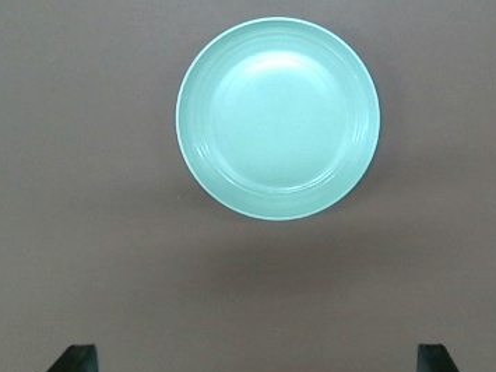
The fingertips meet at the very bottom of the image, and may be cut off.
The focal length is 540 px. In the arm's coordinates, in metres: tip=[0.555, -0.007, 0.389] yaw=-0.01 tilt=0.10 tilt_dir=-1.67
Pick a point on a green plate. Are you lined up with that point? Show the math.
Green plate: pixel (278, 119)
Spot straight below the gripper: (286, 140)
Offset right in the picture ≈ -0.007 m
Offset up in the picture ≈ 0.021 m
Picture right, in the arm's axes = (cos(yaw), sin(yaw)) = (cos(-0.01), sin(-0.01)) = (1.000, -0.010)
Picture up, in the arm's axes = (-sin(yaw), cos(yaw)) = (0.010, 1.000)
Move = offset right * picture right + offset up * picture up = -0.007 * (1.000, -0.010) + 0.021 * (0.010, 1.000) = (-0.007, 0.021) m
New position = tip + move = (0.555, -0.007) + (-0.007, 0.021) = (0.548, 0.014) m
Distance to move = sqrt((-0.007)^2 + 0.021^2) = 0.022 m
Lined up (within 0.02 m)? 0.022 >= 0.02, so no
